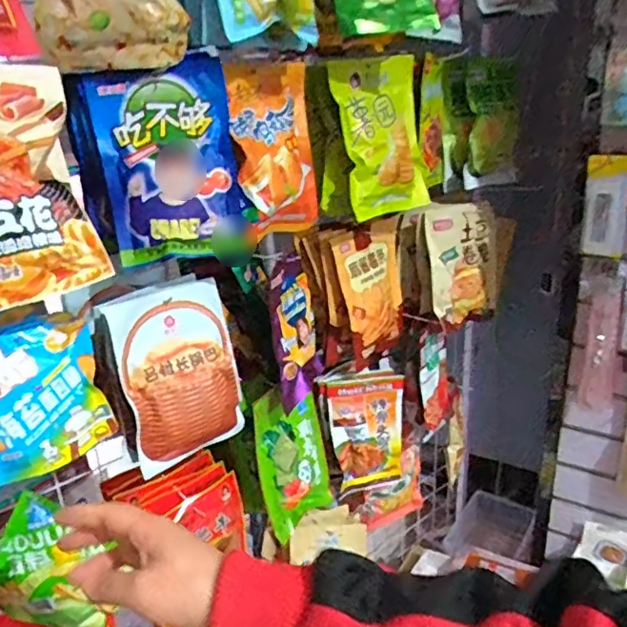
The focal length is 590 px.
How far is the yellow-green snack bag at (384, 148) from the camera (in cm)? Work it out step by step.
Edges: (367, 58), (385, 215)
True size ≈ 25.2 cm
Apparent size = √((385 − 367)² + (215 − 58)²) = 158 px
Depth = focal length × true size / apparent size = 590 × 25.2 / 158 = 94.1 cm
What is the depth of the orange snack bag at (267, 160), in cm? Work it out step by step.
Edges: (263, 61), (280, 231)
True size ≈ 24.0 cm
Apparent size = √((280 − 263)² + (231 − 61)²) = 171 px
Depth = focal length × true size / apparent size = 590 × 24.0 / 171 = 82.8 cm
